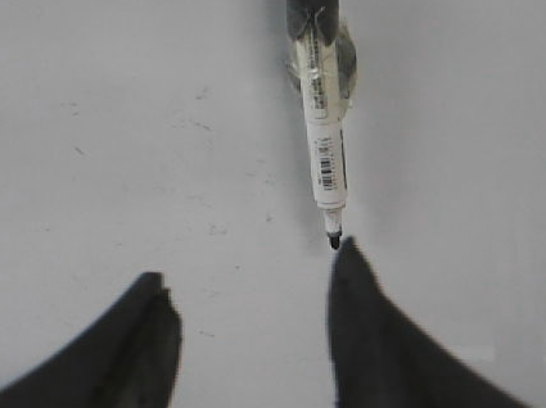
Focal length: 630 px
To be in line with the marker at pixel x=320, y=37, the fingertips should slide 2.7 centimeters right.
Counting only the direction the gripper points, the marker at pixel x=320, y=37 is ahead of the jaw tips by 14.6 centimeters.
